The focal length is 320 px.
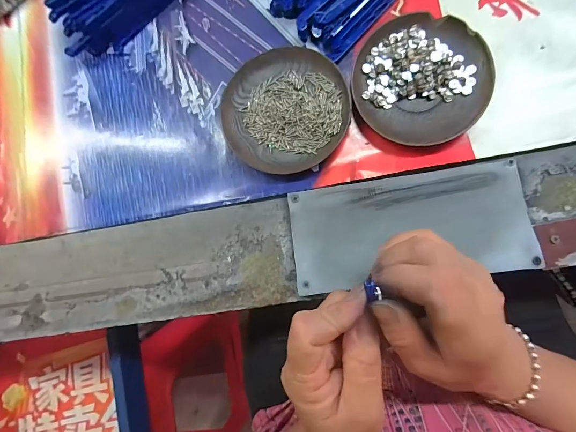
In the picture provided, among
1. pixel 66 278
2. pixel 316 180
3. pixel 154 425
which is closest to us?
pixel 316 180

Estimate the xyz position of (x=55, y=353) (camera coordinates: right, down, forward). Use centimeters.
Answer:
(-37.2, 22.0, 50.5)

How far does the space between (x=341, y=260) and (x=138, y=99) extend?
0.860 ft

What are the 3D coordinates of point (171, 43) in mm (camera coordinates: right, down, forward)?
(-120, -179, 326)

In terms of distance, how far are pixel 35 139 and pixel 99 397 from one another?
1.299ft

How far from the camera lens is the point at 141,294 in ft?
1.02

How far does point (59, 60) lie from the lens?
0.34 m

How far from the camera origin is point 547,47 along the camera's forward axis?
0.28m

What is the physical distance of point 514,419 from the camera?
232 millimetres

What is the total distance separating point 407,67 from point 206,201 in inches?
8.63

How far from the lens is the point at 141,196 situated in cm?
31.8

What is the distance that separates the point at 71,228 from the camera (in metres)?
0.33

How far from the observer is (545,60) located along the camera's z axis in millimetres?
275

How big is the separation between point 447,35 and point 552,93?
0.336ft

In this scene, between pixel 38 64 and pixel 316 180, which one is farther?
pixel 38 64

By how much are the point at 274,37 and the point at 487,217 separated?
25.7cm

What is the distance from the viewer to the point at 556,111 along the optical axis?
269 mm

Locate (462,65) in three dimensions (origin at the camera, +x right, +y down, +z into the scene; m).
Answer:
(0.151, -0.130, 0.274)

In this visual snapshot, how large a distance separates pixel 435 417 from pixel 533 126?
0.835 ft

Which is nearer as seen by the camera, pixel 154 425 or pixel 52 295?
pixel 52 295

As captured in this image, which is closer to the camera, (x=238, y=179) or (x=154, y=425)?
(x=238, y=179)

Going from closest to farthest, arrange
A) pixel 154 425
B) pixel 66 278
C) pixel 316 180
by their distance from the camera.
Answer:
pixel 316 180 < pixel 66 278 < pixel 154 425

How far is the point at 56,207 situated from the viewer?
0.33 meters
